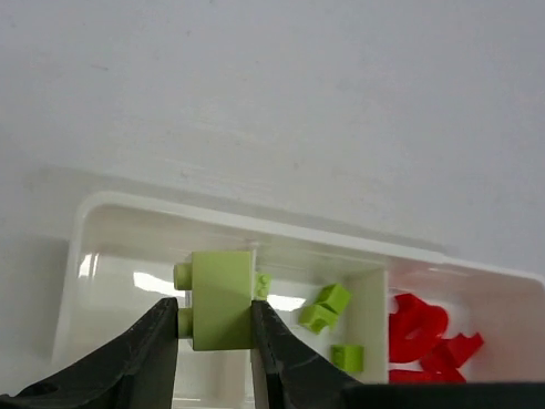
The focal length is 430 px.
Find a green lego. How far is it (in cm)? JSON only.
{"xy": [316, 316], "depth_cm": 26.0}
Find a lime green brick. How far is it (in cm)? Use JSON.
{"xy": [332, 297], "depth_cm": 26.7}
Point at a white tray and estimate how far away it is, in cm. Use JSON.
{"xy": [129, 239], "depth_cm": 22.5}
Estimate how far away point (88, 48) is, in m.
0.263
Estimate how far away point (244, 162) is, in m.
0.287
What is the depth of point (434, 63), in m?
0.371
